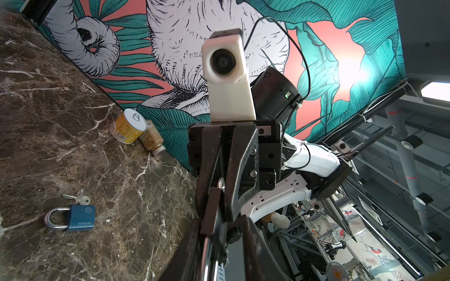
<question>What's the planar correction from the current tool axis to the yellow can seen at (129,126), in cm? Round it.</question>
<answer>24 centimetres left, 8 centimetres down</answer>
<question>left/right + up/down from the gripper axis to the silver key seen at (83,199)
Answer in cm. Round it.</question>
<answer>25 centimetres left, 14 centimetres down</answer>
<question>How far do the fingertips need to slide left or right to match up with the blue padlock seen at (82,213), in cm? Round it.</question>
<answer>23 centimetres left</answer>
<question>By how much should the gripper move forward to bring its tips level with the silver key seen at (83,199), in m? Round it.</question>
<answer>0.15 metres</answer>
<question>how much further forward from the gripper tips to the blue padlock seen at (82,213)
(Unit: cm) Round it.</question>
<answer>12 centimetres</answer>
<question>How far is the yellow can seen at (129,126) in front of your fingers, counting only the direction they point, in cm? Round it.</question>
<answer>33 centimetres</answer>
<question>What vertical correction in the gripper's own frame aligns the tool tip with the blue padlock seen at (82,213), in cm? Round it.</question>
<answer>14 centimetres down</answer>
